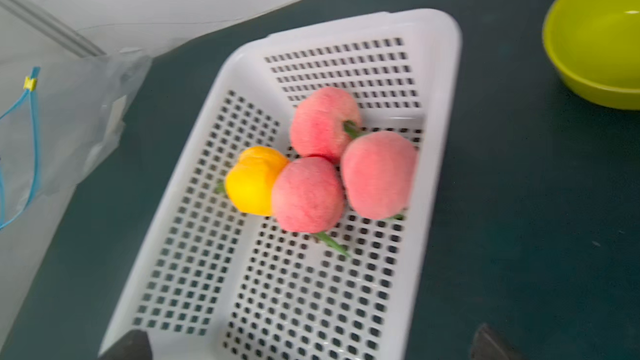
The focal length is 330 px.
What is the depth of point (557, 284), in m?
0.236
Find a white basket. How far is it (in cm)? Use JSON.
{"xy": [276, 323], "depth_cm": 33.3}
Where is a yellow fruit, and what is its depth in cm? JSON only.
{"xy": [250, 178], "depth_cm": 33.9}
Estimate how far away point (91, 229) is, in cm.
61.6
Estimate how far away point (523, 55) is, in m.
0.317
